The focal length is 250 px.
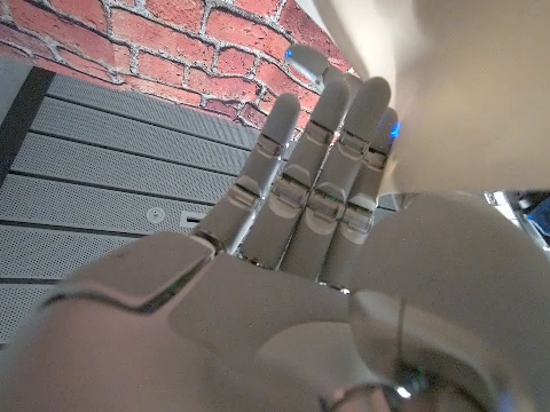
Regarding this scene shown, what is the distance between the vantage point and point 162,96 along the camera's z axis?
2.294 ft

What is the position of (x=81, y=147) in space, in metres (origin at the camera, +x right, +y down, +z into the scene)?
(-0.867, -0.247, 1.327)

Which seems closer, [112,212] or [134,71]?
[134,71]

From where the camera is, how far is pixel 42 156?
1.26 metres

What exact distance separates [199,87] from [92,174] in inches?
35.28

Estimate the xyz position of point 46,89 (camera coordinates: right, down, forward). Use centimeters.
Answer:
(-104.9, -50.0, 138.9)

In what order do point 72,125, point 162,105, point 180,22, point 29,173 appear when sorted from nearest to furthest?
point 180,22, point 29,173, point 72,125, point 162,105

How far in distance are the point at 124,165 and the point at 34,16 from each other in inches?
33.76

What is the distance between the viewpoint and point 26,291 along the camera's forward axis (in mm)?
1050

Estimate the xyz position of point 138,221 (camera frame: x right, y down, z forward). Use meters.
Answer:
(-0.608, 0.068, 1.268)

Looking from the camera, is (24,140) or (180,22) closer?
(180,22)

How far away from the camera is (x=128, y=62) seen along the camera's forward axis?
60.9cm

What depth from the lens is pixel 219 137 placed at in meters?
1.63

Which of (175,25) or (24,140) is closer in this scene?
(175,25)

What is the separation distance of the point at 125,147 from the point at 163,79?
885 mm

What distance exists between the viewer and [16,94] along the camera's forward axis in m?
1.33

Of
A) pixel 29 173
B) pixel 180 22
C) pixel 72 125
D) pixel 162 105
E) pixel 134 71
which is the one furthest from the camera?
pixel 162 105

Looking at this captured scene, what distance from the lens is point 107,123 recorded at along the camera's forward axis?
142.4 centimetres

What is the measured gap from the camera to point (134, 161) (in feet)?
4.53

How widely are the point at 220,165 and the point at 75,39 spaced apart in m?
0.97

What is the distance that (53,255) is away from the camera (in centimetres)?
112.1

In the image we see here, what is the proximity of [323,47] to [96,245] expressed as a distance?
1.14 meters

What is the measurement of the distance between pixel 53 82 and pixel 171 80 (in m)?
1.14
